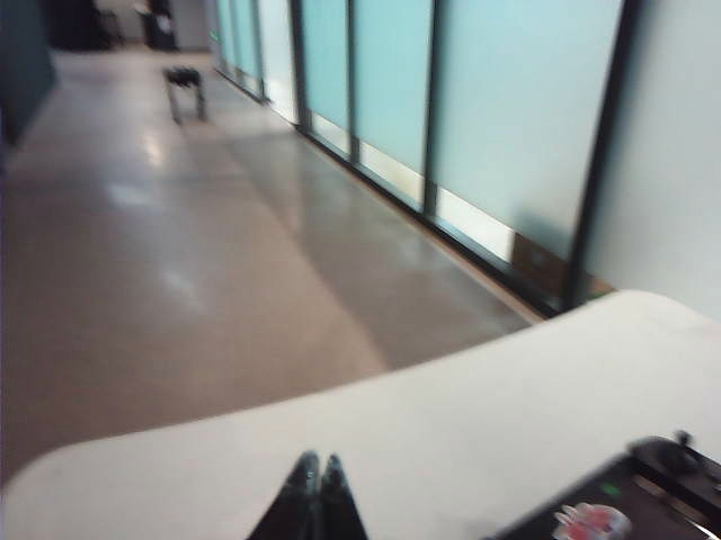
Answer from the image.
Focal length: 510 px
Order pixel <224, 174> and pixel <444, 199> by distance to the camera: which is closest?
Pixel <444, 199>
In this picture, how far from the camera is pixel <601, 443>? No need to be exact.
44 centimeters
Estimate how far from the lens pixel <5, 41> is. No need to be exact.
337 centimeters
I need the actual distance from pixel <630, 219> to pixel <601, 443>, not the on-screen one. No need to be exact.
123 centimeters
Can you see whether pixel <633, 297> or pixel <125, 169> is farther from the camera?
Pixel <125, 169>
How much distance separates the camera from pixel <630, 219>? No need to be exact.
149 centimeters
